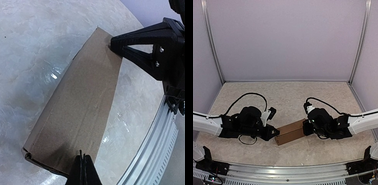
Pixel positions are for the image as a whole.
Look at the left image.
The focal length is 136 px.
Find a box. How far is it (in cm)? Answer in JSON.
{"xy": [80, 100], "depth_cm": 11.9}
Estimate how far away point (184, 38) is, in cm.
11.5
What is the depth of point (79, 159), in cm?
8.3
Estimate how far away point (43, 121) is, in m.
0.10
